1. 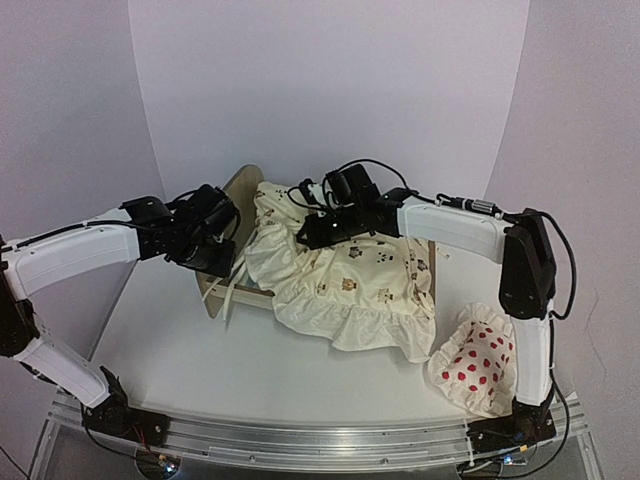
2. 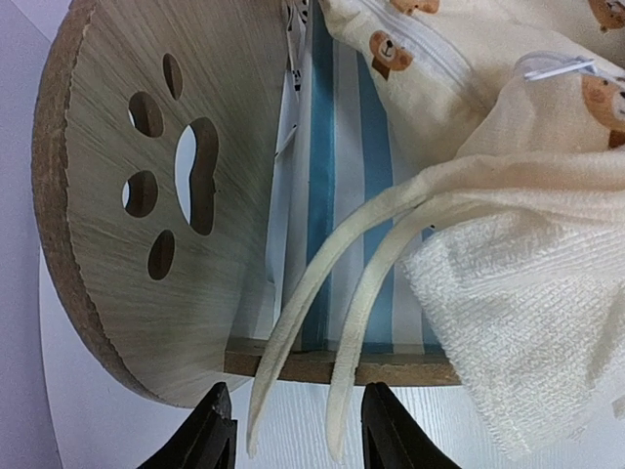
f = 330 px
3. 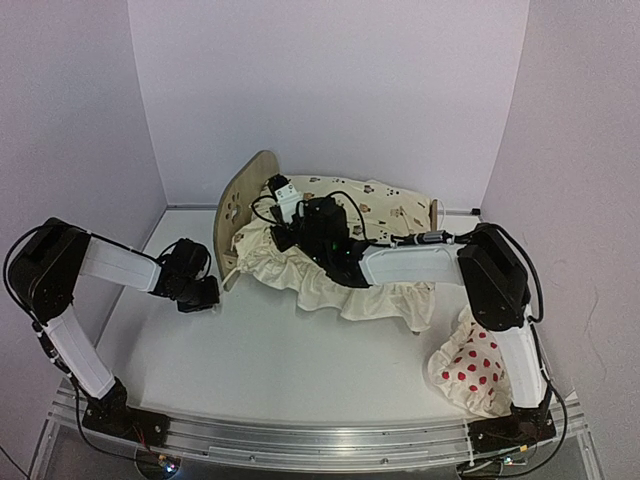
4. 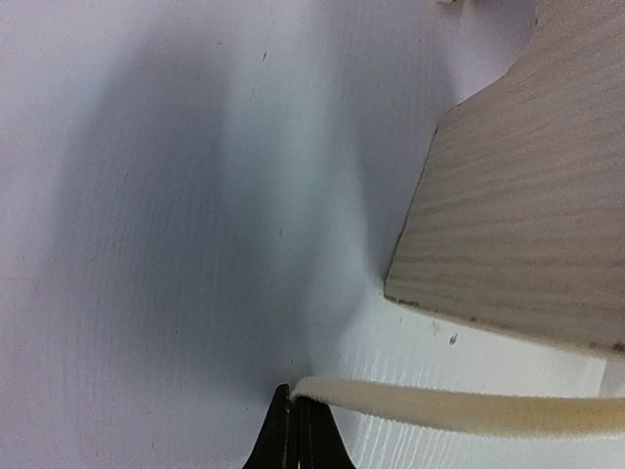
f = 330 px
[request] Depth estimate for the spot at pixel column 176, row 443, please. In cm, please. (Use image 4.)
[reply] about 8.9 centimeters
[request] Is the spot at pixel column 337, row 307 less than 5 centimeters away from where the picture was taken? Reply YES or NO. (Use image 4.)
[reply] NO
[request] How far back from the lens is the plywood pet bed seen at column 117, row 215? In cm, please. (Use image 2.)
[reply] about 8.3 centimeters
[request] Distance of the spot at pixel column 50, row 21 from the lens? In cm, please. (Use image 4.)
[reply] about 8.7 centimeters
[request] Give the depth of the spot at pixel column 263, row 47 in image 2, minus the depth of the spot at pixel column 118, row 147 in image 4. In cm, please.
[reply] 11.9 centimeters
